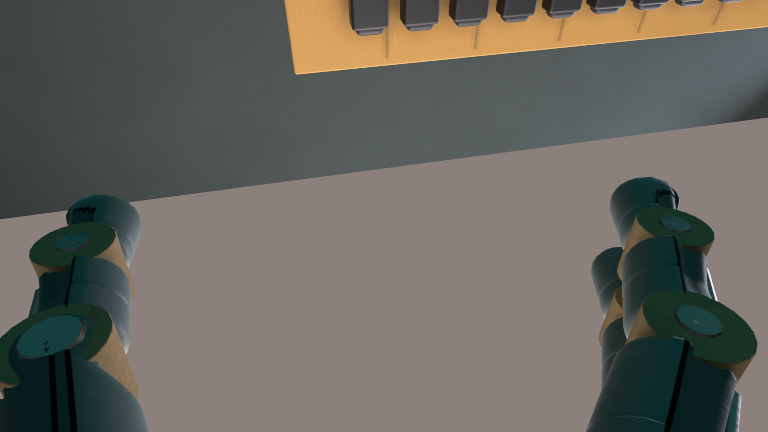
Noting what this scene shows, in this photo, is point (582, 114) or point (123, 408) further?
point (582, 114)

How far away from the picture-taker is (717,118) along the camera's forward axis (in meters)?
2.902

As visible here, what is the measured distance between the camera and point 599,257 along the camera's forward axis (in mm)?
121

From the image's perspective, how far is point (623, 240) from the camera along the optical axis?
0.101 m

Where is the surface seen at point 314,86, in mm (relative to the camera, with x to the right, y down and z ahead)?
(-323, -602, 2236)

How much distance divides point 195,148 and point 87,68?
0.540 meters

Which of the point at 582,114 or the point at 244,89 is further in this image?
the point at 582,114

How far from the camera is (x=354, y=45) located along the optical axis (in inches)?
40.18

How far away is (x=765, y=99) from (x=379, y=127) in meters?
2.361

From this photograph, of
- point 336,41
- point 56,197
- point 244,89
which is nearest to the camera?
point 336,41

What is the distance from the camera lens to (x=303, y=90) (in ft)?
7.343

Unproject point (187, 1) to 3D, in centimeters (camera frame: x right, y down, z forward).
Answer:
(-77.4, -84.5, 189.4)

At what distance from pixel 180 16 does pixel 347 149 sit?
3.162 feet

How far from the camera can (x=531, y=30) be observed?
3.548ft

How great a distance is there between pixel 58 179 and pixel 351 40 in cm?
195.4

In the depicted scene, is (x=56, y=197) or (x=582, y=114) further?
(x=582, y=114)

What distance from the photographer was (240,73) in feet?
6.971

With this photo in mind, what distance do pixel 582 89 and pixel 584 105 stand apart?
10.8 centimetres

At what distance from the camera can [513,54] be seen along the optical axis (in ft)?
7.674

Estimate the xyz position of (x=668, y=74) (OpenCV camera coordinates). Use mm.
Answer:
(1545, -768, 2611)

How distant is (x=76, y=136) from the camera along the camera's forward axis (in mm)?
2159

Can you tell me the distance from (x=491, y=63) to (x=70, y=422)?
2.477 meters

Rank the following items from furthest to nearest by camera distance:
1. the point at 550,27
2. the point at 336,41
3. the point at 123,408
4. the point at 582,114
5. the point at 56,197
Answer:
the point at 582,114, the point at 56,197, the point at 550,27, the point at 336,41, the point at 123,408
